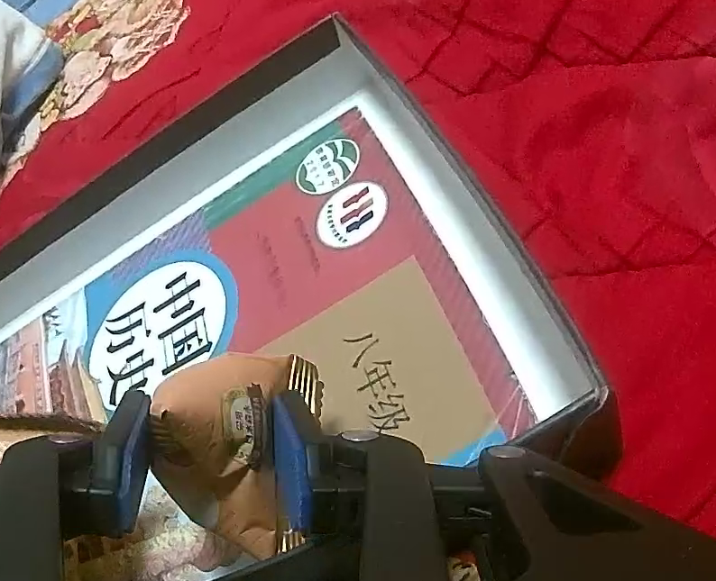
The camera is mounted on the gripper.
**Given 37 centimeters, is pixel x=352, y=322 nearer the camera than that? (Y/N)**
Y

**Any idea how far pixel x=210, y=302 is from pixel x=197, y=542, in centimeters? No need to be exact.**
They're about 10 centimeters apart.

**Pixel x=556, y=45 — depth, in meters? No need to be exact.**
About 0.24 meters from the camera.

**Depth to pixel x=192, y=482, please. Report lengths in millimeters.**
Somewhere near 136 millimeters.

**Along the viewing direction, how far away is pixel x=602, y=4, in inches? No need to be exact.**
That's 9 inches.

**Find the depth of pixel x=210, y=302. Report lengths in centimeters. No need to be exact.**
Depth: 27 centimeters.

